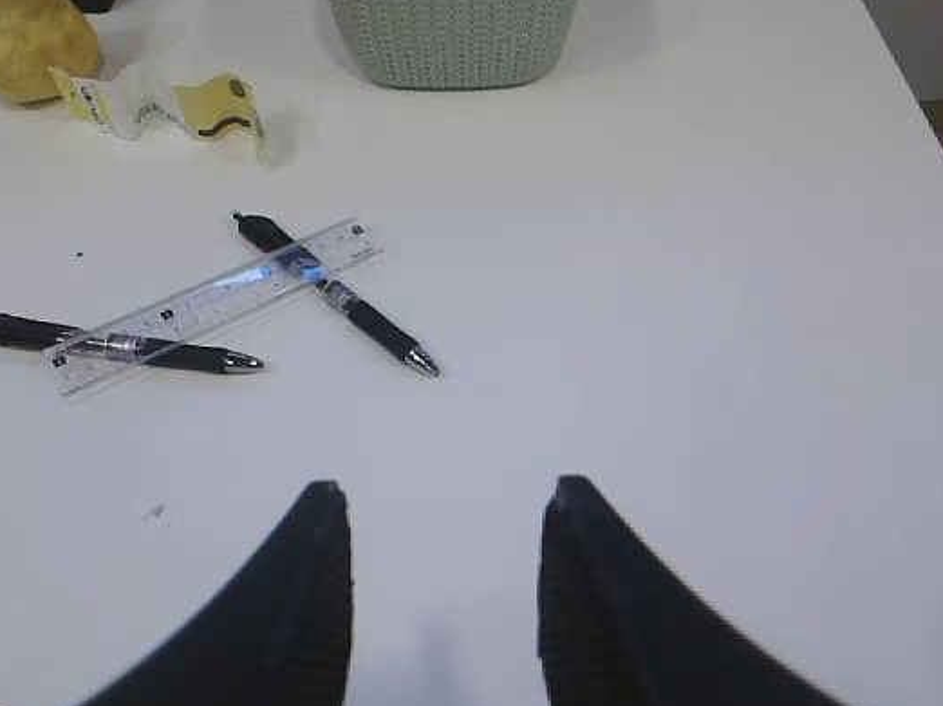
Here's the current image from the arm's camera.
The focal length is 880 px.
Would shifting the ruler located at x=89, y=362 to the right, in the camera's view, reduce its clearance from the pen located at x=261, y=232?
[A] yes [B] no
Answer: A
After rotating the photo 90 degrees counterclockwise, is the ruler located at x=89, y=362 lower or higher than the pen located at x=261, y=232?
[A] lower [B] higher
Answer: A
